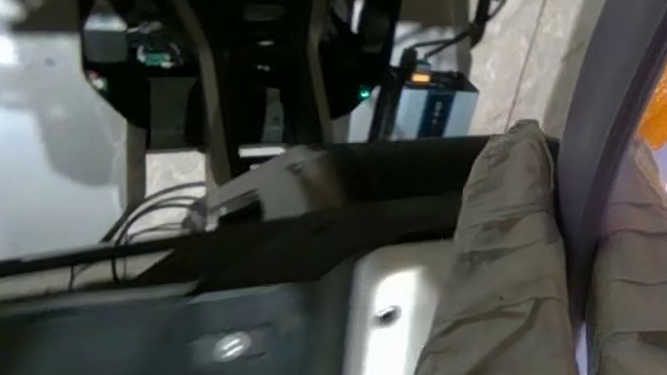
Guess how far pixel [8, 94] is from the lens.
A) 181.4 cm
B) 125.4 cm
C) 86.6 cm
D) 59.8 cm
C) 86.6 cm
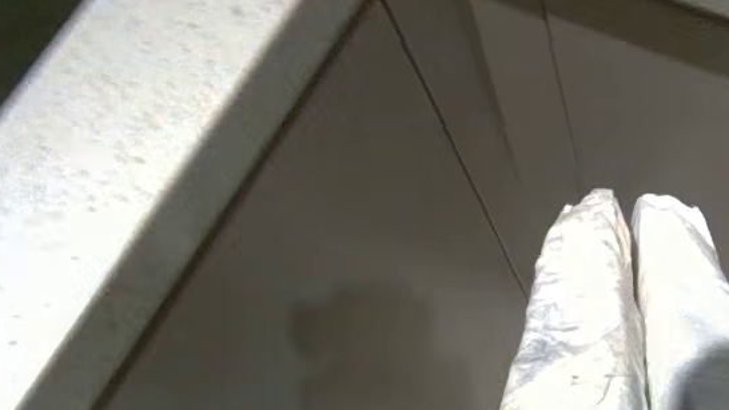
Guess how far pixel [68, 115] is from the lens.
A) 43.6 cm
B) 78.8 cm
A) 43.6 cm
